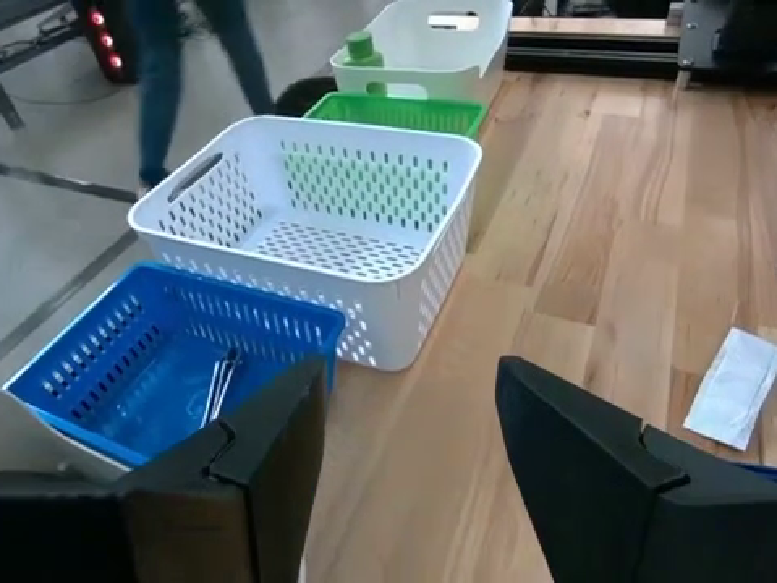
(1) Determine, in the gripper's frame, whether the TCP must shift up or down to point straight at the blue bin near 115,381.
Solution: Down.
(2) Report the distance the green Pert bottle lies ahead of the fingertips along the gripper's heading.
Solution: Approximately 16.6 in.
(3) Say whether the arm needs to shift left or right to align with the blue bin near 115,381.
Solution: Left.
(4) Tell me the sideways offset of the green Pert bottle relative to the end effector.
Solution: Left 0.7 in.
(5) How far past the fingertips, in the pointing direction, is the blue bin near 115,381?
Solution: Approximately 7.4 in.
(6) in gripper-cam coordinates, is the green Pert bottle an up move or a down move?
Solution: Up.
